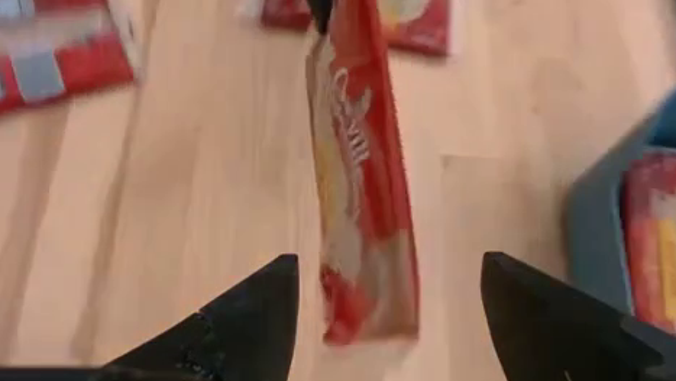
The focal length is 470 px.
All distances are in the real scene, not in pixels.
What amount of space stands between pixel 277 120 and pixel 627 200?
24.4 centimetres

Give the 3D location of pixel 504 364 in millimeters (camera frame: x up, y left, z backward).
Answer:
(-35, -34, -94)

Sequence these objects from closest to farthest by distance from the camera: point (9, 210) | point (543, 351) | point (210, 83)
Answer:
1. point (543, 351)
2. point (9, 210)
3. point (210, 83)

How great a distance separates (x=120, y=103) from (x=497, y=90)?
0.296 meters

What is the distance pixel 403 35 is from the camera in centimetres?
38.1

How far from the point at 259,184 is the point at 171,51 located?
0.127m

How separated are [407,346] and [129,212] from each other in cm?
20.8

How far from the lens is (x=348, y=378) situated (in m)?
0.303

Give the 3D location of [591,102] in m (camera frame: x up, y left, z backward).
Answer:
(0.077, -0.219, -0.400)

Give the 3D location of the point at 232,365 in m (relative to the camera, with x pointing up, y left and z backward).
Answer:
(-0.023, 0.014, -0.062)

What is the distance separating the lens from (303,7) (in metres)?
0.375

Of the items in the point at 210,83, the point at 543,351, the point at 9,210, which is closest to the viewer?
the point at 543,351

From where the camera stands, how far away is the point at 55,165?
0.319m

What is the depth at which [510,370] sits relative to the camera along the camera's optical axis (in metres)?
0.091

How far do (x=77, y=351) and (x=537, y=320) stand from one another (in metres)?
0.293

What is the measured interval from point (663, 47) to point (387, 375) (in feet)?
1.299

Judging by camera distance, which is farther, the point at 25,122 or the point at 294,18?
the point at 294,18

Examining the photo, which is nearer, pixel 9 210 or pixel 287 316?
pixel 287 316

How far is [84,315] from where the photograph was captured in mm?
293

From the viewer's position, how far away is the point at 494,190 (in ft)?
1.184

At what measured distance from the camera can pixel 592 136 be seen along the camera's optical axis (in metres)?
0.389

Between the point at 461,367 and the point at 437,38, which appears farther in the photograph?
the point at 437,38

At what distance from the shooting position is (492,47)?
40.3 cm
